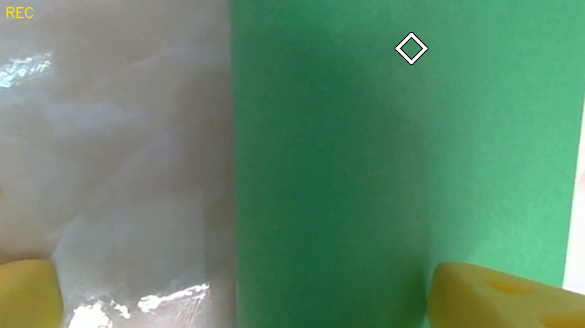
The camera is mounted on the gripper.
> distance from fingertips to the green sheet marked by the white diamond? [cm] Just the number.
5.5
